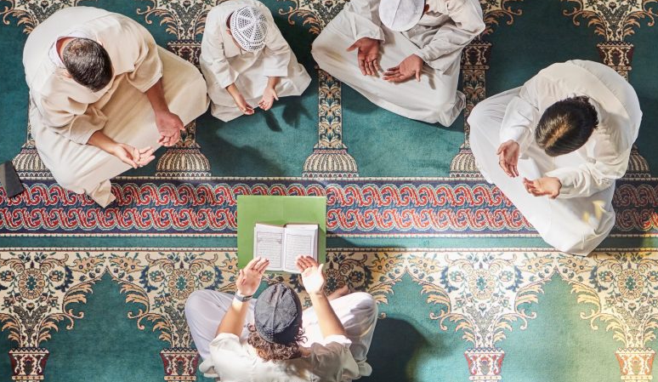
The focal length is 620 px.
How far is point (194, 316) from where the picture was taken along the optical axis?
9.42 feet

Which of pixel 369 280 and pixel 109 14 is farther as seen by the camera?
pixel 369 280

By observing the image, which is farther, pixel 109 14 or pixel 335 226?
pixel 335 226

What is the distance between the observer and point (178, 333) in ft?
10.1

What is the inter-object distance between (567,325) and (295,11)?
209 cm

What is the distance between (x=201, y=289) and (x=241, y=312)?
435 mm

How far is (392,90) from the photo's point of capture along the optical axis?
3.03 metres

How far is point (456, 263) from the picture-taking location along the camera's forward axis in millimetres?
3099

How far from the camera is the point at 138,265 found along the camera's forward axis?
3.09 meters

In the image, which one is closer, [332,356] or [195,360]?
[332,356]

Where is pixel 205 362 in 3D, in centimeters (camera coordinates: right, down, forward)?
(-53, 74, 269)

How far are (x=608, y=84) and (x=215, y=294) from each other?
1987 millimetres

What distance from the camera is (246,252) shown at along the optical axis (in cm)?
305

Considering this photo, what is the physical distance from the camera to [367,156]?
10.3 ft

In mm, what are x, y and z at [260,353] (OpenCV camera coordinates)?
(-266, 630, 2430)

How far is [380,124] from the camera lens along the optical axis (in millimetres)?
3141

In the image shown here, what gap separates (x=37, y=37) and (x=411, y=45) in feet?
5.62

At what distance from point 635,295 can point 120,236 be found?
2584 mm

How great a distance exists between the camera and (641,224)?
313cm

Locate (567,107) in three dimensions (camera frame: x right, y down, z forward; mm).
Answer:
(921, -322, 2385)

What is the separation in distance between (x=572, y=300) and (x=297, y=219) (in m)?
1.43
